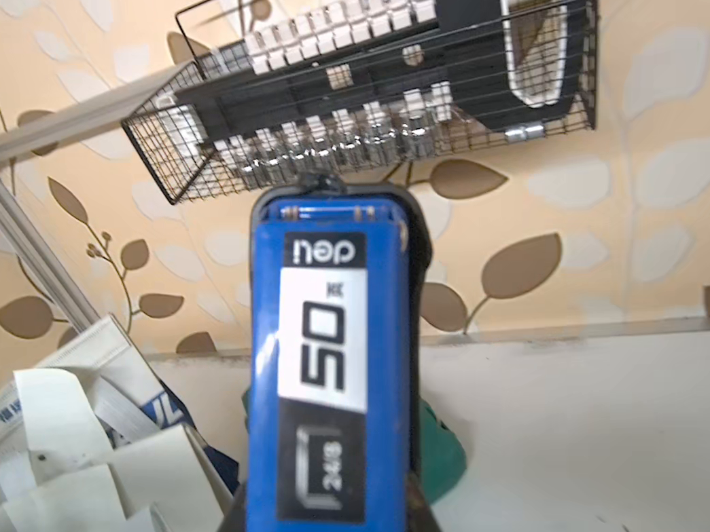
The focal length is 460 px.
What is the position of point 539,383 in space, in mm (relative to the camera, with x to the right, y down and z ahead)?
(213, 128, 565)

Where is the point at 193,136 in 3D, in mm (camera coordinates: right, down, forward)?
(-143, -107, 388)

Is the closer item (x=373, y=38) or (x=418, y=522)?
(x=418, y=522)

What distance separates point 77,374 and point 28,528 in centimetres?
12.8

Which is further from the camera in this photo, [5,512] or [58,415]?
[58,415]

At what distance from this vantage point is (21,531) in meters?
0.296

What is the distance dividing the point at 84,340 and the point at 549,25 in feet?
1.436

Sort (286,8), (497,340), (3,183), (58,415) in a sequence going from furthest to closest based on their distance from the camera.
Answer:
(3,183)
(497,340)
(286,8)
(58,415)

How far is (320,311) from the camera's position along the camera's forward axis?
2.93 inches

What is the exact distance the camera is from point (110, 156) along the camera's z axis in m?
0.627

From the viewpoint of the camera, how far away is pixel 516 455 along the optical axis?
505mm

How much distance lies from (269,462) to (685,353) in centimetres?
60.1

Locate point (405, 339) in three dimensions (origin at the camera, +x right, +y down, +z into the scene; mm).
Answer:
(8, 11, 76)

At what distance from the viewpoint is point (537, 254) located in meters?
0.584

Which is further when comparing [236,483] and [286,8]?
[236,483]

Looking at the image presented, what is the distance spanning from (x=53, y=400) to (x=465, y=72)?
0.423 m

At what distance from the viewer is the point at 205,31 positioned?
1.626 feet

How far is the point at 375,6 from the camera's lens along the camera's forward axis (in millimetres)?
308

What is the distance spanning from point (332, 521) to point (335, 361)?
0.075 ft

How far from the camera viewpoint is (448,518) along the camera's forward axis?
476 millimetres

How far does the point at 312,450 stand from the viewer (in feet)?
0.239

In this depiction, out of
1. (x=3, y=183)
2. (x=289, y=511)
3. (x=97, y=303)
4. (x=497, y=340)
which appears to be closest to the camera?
(x=289, y=511)

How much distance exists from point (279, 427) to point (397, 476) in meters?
0.020
